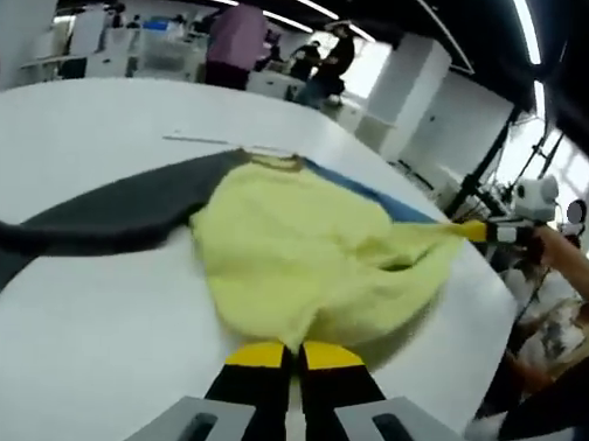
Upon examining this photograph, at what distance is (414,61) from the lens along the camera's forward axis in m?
3.27

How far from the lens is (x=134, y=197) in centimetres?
24.1

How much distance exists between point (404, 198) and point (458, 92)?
4.79 meters

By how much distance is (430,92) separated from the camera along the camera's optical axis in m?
3.59

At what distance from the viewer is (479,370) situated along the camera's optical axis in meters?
0.22

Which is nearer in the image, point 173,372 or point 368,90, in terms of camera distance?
point 173,372

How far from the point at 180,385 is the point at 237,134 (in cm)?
48.1

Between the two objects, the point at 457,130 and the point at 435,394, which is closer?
the point at 435,394

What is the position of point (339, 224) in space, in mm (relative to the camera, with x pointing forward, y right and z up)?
(334, 61, -5)

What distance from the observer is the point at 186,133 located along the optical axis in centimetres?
42.3

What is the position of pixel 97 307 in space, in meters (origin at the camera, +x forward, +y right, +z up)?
(0.140, -0.155, -0.065)

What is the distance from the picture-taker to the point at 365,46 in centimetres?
437.6

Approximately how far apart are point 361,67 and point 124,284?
5756mm

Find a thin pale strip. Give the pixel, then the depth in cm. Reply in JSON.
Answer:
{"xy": [200, 140], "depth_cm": 42.1}

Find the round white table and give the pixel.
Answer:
[71, 322]

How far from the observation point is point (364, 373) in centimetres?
7.6

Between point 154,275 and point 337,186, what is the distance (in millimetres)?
348

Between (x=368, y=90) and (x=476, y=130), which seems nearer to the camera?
(x=476, y=130)

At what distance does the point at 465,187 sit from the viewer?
748mm
